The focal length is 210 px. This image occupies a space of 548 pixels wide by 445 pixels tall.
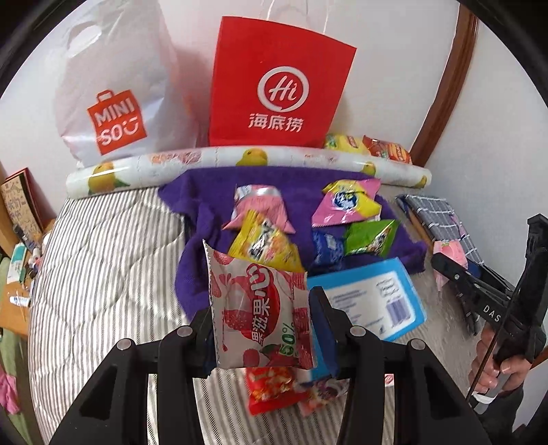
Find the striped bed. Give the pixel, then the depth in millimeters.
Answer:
(103,267), 203 millimeters

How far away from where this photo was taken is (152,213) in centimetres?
27.1

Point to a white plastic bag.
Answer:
(113, 96)

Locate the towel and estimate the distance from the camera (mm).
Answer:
(206, 212), 255 mm

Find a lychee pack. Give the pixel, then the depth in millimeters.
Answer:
(260, 308), 98 millimeters

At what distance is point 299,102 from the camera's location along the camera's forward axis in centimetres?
30.4

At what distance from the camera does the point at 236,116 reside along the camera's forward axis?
1.009 ft

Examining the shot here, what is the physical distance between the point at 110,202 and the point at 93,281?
141mm

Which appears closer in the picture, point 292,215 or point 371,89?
point 292,215

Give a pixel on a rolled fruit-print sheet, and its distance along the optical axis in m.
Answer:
(247, 161), 0.312 m

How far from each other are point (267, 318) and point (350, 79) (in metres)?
0.557

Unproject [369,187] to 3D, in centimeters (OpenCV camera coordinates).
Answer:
(15.5, -7.9, 29.7)

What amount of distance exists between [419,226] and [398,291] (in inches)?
10.26

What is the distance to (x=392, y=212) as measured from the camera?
1.080 feet

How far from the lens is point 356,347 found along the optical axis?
68mm

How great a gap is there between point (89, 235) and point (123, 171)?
109 millimetres

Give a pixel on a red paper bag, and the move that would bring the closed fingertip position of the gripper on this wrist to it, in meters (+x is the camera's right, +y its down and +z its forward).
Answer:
(281,86), offset (0.017, -0.278, 0.143)

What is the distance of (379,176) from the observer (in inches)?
16.37

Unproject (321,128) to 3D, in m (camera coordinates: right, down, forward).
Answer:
(0.098, -0.210, 0.357)

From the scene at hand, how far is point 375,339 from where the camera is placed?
2.70 inches

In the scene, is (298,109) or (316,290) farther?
(298,109)

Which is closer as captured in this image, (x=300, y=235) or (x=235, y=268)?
(x=235, y=268)

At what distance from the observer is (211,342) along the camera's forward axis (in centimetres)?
7.6
